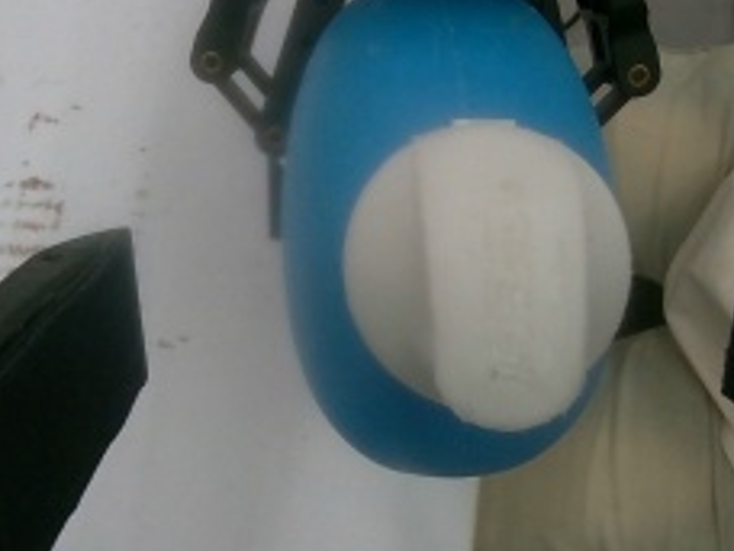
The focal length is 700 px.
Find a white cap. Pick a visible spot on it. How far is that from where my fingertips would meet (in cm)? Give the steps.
Where the fingertips would meet: at (424, 263), depth: about 11.4 cm
White cap: at (484, 240), depth: about 7.1 cm
Ahead = object depth - fingertip depth = 7.1 - 11.4 = -4.3 cm
Right of the fingertips: about 0.3 cm
Down from the fingertips: about -0.5 cm
Total distance = sqrt(ahead^2 + right^2 + down^2) = sqrt((-4.3)^2 + 0.3^2 + (-0.5)^2) = 4.3 cm
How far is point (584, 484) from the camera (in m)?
0.458
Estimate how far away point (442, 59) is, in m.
0.101
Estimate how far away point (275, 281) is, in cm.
35.4
